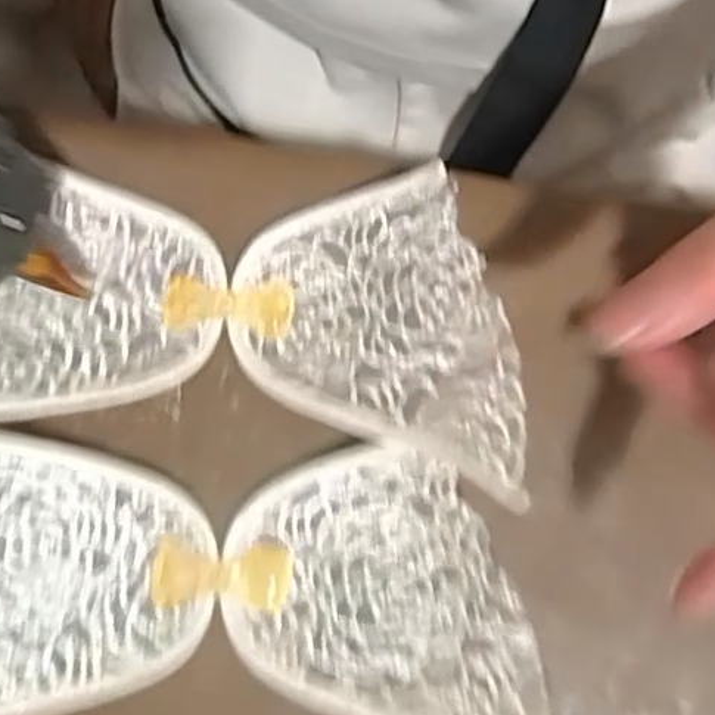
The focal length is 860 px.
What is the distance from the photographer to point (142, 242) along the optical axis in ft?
1.02

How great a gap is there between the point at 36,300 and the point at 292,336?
89mm

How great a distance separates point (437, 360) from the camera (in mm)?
281

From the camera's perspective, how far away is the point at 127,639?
0.955 ft

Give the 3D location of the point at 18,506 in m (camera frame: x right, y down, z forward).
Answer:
(-0.110, 0.048, 0.290)

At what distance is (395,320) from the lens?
29.2 cm

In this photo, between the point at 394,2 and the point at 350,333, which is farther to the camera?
the point at 394,2

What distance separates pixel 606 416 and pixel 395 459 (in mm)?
75

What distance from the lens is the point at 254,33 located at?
41.7 centimetres

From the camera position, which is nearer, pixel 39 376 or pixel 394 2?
pixel 39 376

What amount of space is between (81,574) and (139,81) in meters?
0.28

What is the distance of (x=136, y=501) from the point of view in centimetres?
29.6

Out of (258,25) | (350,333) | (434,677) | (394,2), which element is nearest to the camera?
(434,677)

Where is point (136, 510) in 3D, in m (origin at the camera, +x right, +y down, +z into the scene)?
(-0.074, 0.050, 0.296)

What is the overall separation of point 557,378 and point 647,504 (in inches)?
2.02

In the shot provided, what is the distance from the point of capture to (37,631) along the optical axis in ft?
0.95

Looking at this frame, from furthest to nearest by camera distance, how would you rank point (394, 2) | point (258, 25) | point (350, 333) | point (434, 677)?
point (258, 25), point (394, 2), point (350, 333), point (434, 677)

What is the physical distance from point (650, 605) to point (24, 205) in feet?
0.77

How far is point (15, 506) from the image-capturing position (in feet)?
0.95

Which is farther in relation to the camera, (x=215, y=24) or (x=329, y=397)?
(x=215, y=24)

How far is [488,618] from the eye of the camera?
266mm

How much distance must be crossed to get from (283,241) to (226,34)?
0.17 metres

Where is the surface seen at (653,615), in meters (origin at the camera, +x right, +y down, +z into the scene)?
(0.098, 0.085, 0.288)
